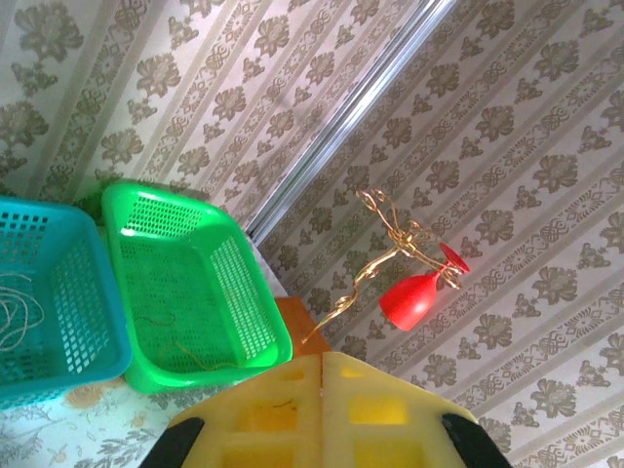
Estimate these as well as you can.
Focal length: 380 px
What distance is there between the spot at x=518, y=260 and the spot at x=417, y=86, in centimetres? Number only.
40.5

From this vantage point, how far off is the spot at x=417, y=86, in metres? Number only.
0.793

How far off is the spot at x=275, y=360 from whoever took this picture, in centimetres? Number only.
60.2

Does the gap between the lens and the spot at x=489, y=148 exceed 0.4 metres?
Yes

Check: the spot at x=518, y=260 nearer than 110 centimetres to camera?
Yes

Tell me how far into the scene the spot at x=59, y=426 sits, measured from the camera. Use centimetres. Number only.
42.4

